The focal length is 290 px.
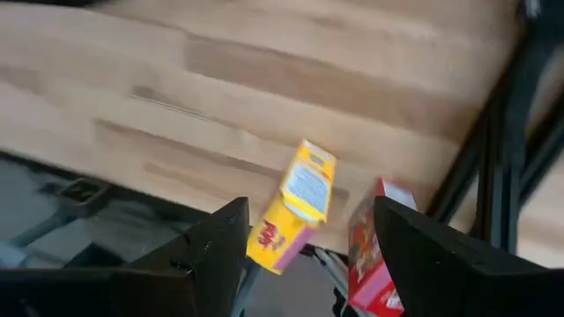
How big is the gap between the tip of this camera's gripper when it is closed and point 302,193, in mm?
127

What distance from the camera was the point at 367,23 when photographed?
10.31 inches

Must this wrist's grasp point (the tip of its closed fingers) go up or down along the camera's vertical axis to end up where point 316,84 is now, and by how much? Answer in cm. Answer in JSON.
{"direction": "up", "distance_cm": 9.6}

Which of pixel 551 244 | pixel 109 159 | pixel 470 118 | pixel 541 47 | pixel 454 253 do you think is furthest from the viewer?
pixel 109 159

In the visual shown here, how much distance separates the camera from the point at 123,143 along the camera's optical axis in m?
0.372

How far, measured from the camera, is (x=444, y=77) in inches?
10.62

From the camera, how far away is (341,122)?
30.6 cm

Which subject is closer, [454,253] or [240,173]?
[454,253]

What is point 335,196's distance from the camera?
34.7cm

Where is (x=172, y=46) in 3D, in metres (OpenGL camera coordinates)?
(-0.125, 0.121, -0.304)

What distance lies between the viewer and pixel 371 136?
1.006 ft

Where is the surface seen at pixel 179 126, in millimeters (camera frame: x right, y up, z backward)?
(-133, 39, -345)

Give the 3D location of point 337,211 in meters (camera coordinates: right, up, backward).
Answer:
(0.060, -0.066, -0.355)

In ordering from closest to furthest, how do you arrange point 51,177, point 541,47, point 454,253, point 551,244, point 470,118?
point 454,253 → point 541,47 → point 470,118 → point 551,244 → point 51,177

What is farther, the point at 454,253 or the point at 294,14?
the point at 294,14

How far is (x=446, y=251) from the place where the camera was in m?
0.065

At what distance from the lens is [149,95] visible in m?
0.335

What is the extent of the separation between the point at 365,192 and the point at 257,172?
131mm

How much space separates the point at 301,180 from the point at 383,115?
116mm

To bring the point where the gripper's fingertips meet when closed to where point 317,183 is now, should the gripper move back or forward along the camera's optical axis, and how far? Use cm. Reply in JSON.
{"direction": "forward", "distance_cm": 15.2}

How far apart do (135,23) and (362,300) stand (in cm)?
35.5

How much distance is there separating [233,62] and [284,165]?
12.9 centimetres

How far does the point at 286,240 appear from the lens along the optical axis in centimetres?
22.5

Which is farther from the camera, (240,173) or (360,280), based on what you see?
(240,173)

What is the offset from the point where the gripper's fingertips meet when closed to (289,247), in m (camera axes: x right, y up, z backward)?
(-0.010, -0.053, -0.120)

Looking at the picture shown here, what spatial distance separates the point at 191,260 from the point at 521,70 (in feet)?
1.001

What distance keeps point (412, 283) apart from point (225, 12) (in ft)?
0.941
